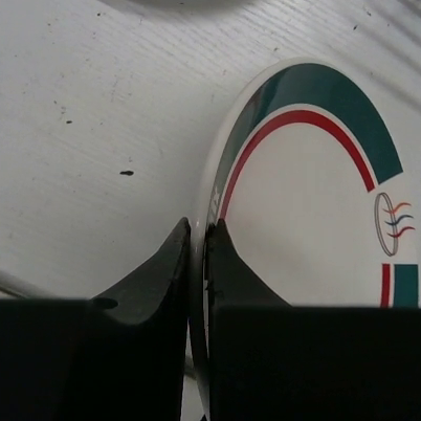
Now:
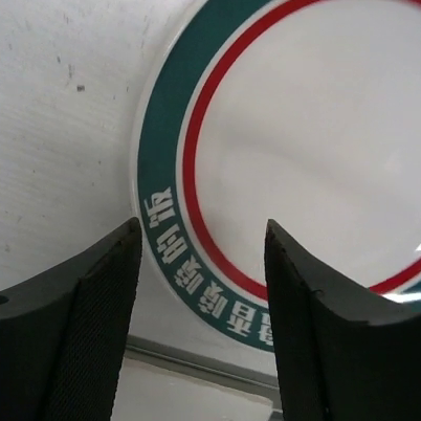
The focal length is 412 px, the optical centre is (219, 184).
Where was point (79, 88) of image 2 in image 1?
[67, 122]
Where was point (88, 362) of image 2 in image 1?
on the gripper
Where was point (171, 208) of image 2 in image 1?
moved
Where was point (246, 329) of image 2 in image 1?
hidden
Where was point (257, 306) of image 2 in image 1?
hidden
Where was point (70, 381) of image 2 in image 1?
on the gripper
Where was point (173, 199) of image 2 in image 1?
moved
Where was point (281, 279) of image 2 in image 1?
on the gripper
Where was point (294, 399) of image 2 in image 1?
on the gripper
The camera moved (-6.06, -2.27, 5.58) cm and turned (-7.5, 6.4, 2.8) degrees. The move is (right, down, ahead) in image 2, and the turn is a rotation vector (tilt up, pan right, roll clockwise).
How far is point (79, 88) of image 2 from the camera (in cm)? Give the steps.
Match in image 1: (67, 122)
Lens distortion: small
Without the rotation = (67, 122) rotated by (7.5, -6.4, -2.8) degrees = (2, 70)
Disparity in x = 2 − 79 = -77 px
Pixels from centre = 2 − 219 = -217 px
Depth = (focal length × move right − pixels from centre × move ahead) / disparity = (412 × (-6.06) − (-217) × 5.58) / (-77) = (-2496.72 − (-1210.86)) / (-77) = -1285.86 / (-77) = 16.7 cm
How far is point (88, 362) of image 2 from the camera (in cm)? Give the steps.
Match in image 1: it moves with the camera, so can't triangulate
Depth by eye ≈ 9.2 cm
